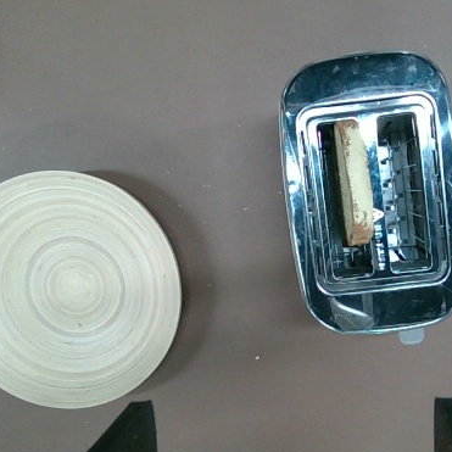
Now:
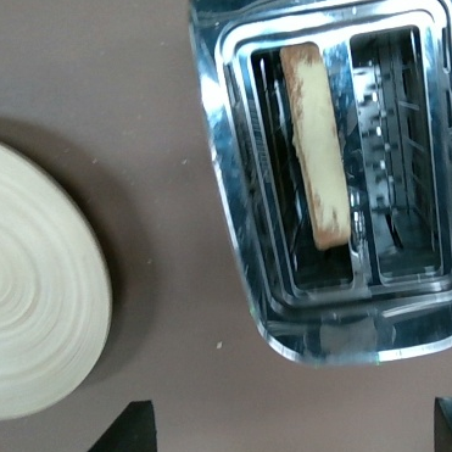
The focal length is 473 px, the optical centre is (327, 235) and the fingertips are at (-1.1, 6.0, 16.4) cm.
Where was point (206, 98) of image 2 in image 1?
[287, 149]
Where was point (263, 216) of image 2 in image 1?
[316, 226]
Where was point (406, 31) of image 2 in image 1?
[408, 117]
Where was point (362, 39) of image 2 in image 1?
[383, 120]
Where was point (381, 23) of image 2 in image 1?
[394, 111]
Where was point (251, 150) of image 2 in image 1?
[312, 183]
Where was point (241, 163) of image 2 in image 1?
[305, 190]
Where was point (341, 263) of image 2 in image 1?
[364, 265]
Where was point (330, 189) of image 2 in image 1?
[363, 198]
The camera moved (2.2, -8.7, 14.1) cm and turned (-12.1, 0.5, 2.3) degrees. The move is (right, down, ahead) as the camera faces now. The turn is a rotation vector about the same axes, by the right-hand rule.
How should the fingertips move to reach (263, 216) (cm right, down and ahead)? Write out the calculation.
In image 1: (316, 226)
Lens distortion: small
With the camera's turn undone = (316, 226) rotated by (12.1, -0.5, -2.3) degrees = (309, 125)
Parallax in y = 125 - 216 = -91 px
Pixels from centre = 125 - 235 = -110 px
Depth = (focal length × move down - pixels from centre × move ahead) / parallax = (473 × (-8.7) - (-110) × 14.1) / (-91) = (-4115.1 - (-1551)) / (-91) = -2564.1 / (-91) = 28.2 cm
Right of the camera = (x - centre x) × depth / focal length = (263 - 327) × 28.2 / 473 = -3.8 cm
Down from the camera = (y - centre y) × depth / focal length = (216 - 235) × 28.2 / 473 = -1.1 cm
From the fingertips = (right, down, depth) - fingertips = (-3.8, -1.1, 28.2) - (-1.1, 6.0, 16.4) = (-2.7, -7.1, 11.8) cm
Is that point where the fingertips would close? no
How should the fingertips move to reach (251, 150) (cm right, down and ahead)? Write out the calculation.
In image 1: (312, 183)
Lens distortion: small
With the camera's turn undone = (312, 183) rotated by (12.1, -0.5, -2.3) degrees = (303, 79)
Parallax in y = 79 - 150 = -71 px
Pixels from centre = 79 - 235 = -156 px
Depth = (focal length × move down - pixels from centre × move ahead) / parallax = (473 × (-8.7) - (-156) × 14.1) / (-71) = (-4115.1 - (-2199.6)) / (-71) = -1915.5 / (-71) = 27.0 cm
Right of the camera = (x - centre x) × depth / focal length = (251 - 327) × 27.0 / 473 = -4.3 cm
Down from the camera = (y - centre y) × depth / focal length = (150 - 235) × 27.0 / 473 = -4.9 cm
From the fingertips = (right, down, depth) - fingertips = (-4.3, -4.9, 27.0) - (-1.1, 6.0, 16.4) = (-3.2, -10.9, 10.6) cm
Is that point where the fingertips would close? no
